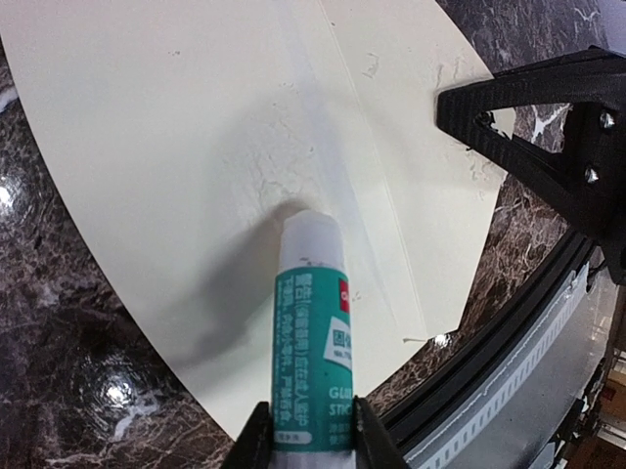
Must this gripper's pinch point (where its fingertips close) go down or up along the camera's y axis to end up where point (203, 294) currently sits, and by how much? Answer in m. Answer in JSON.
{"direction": "up", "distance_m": 0.034}

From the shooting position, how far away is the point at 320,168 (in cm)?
12.0

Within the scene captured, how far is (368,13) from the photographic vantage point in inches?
4.52

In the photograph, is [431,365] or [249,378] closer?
[249,378]

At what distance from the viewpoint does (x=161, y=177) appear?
9.6cm

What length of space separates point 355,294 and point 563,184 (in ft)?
0.315

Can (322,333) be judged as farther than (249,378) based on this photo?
No

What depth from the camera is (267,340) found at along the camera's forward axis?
0.123 meters

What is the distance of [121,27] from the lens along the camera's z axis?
0.080m

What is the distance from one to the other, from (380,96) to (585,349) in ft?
1.951

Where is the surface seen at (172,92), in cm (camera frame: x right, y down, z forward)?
(-4.1, -4.5, 9.2)

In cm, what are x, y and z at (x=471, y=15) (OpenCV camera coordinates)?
(9.9, -13.0, 15.1)

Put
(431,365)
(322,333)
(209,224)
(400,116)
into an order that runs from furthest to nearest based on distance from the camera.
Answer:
(431,365) → (400,116) → (209,224) → (322,333)

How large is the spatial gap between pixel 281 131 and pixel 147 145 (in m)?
0.045

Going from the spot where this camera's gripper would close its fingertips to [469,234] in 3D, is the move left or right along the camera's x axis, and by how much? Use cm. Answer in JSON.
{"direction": "right", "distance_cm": 7.3}

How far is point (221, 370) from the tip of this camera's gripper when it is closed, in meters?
0.042

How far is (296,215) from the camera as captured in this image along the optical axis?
4.29 inches

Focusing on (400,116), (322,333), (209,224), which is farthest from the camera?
(400,116)

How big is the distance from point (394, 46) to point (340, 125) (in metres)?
0.042

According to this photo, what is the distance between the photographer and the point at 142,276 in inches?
3.88

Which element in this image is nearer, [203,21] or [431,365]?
[203,21]

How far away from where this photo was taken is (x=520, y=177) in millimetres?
107

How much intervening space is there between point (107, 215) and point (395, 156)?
110 millimetres

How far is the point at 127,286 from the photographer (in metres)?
0.097

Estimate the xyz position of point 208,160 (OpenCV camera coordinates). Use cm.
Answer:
(-3.0, -2.4, 10.2)

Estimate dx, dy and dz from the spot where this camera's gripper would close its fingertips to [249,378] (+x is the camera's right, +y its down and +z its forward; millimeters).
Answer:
(-24, 2, 30)

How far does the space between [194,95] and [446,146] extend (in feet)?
0.314
